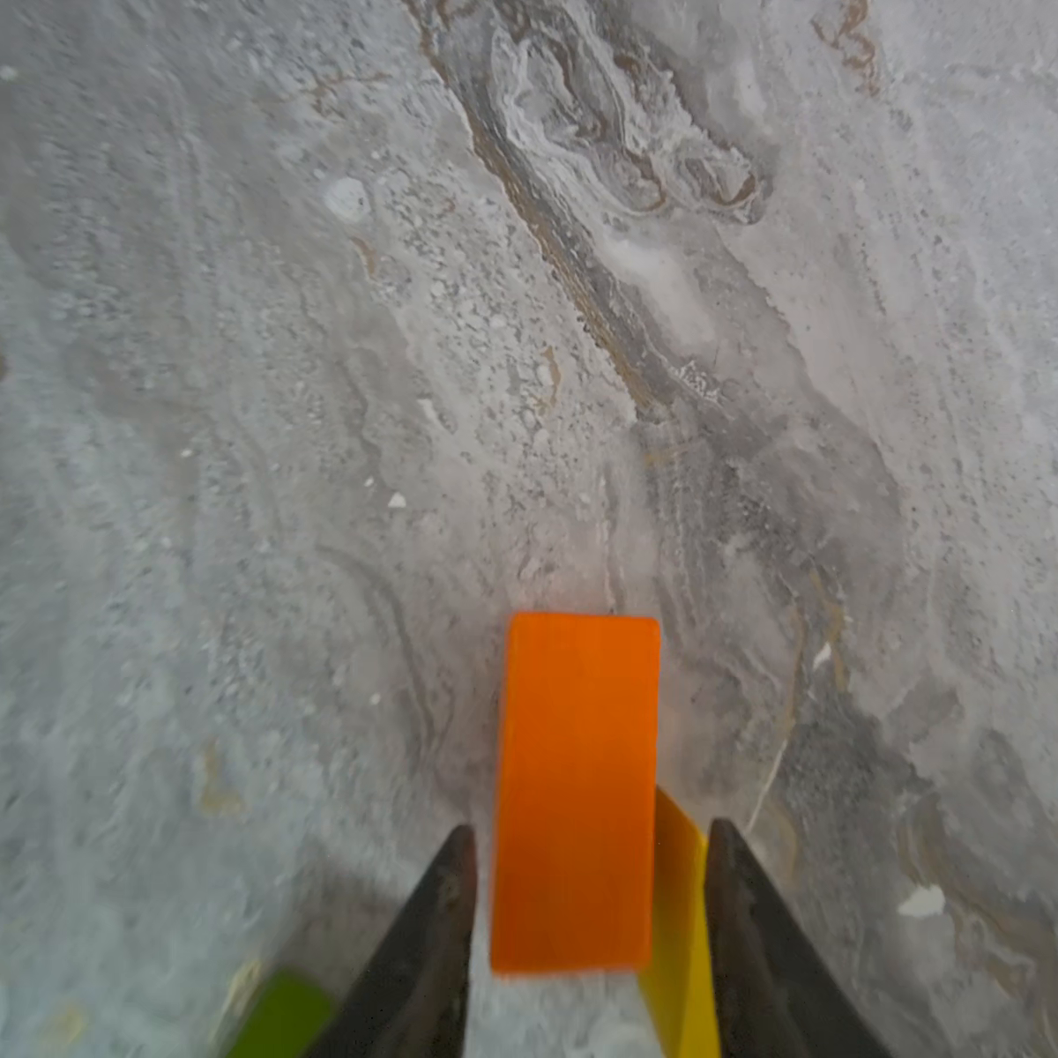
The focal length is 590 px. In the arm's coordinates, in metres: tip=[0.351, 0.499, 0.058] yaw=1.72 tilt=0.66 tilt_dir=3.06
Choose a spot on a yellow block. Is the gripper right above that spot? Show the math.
Yellow block: pixel (678, 897)
Spot straight below the gripper: (590, 837)
Error right in the image ≈ 0.017 m
Error up in the image ≈ -0.011 m
Image right, in the arm's axes = (cos(yaw), sin(yaw)) = (cos(1.72), sin(1.72)) = (-0.149, 0.989)
Image up, in the arm's axes = (-sin(yaw), cos(yaw)) = (-0.989, -0.149)
Move = error right * image right + error up * image up = 0.017 * (-0.149, 0.989) + (-0.011) * (-0.989, -0.149) = (0.008, 0.018) m
Target = tip + move = (0.351, 0.499) + (0.008, 0.018) = (0.359, 0.517) m
Length of the move = sqrt(0.008^2 + 0.018^2) = 0.01970 m
Lined up (within 0.02 m)? 0.01970 < 0.02, so yes
